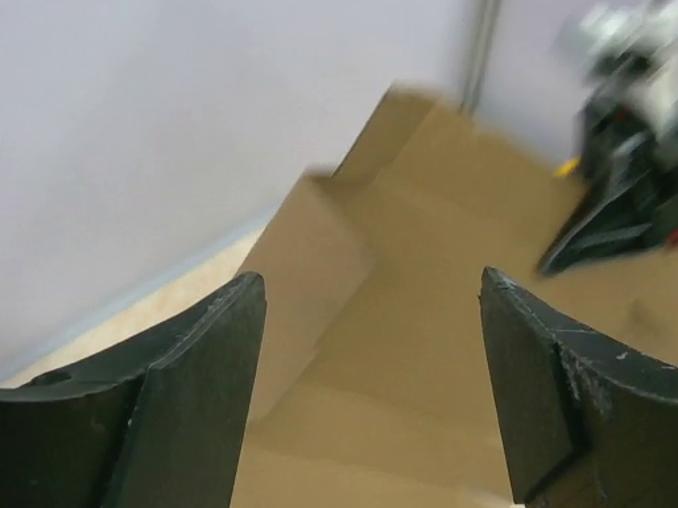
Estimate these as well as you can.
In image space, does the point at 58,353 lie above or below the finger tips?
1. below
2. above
1
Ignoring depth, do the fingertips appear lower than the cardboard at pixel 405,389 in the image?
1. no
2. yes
1
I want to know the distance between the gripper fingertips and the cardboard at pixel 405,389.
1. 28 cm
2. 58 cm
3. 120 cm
1
